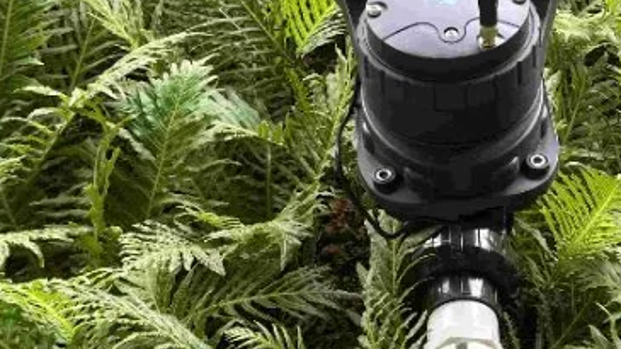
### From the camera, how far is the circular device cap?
27.9in, roughly.

